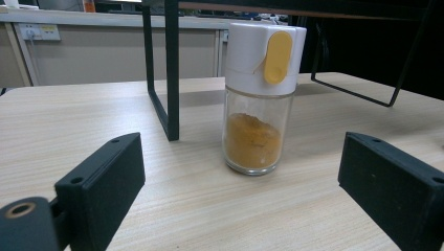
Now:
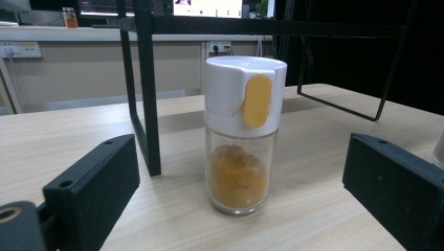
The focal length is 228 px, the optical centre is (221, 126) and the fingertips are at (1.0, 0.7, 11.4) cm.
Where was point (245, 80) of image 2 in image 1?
[268, 36]
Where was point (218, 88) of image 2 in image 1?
[241, 46]
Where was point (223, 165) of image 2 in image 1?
[240, 124]
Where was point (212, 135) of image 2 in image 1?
[231, 95]
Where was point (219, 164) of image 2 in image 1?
[236, 123]
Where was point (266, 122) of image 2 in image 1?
[284, 82]
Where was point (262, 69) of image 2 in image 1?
[284, 27]
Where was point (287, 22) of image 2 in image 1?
out of view
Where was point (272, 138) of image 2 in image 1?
[289, 100]
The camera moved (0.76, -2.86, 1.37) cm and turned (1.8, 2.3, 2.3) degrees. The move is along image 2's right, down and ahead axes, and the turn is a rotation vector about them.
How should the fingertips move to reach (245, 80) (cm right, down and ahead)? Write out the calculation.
Match in image 1: (268, 36)
Lens distortion: small
Without the rotation = (268, 36) rotated by (-1.8, -2.3, -2.3) degrees = (255, 43)
Parallax in y = 43 - 80 = -37 px
Pixels from centre = 43 - 126 = -83 px
Depth = (focal length × move down - pixels from centre × move ahead) / parallax = (228 × (-2.86) - (-83) × 1.37) / (-37) = (-652.08 - (-113.71)) / (-37) = -538.37 / (-37) = 14.6 cm
Right of the camera = (x - centre x) × depth / focal length = (245 - 221) × 14.6 / 228 = 1.5 cm
Down from the camera = (y - centre y) × depth / focal length = (80 - 126) × 14.6 / 228 = -2.9 cm
Offset = (right, down, depth) - fingertips = (1.5, -2.9, 14.6) - (1.0, 0.7, 11.4) = (0.5, -3.6, 3.2) cm
Between the fingers? no
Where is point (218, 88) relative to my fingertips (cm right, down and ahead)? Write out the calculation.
Match in image 1: (241, 46)
Lens distortion: small
Without the rotation = (241, 46) rotated by (-1.8, -2.3, -2.3) degrees = (229, 54)
Parallax in y = 54 - 88 = -34 px
Pixels from centre = 54 - 126 = -72 px
Depth = (focal length × move down - pixels from centre × move ahead) / parallax = (228 × (-2.86) - (-72) × 1.37) / (-34) = (-652.08 - (-98.64)) / (-34) = -553.44 / (-34) = 16.3 cm
Right of the camera = (x - centre x) × depth / focal length = (218 - 221) × 16.3 / 228 = -0.2 cm
Down from the camera = (y - centre y) × depth / focal length = (88 - 126) × 16.3 / 228 = -2.7 cm
Offset = (right, down, depth) - fingertips = (-0.2, -2.7, 16.3) - (1.0, 0.7, 11.4) = (-1.2, -3.4, 4.9) cm
Between the fingers? no
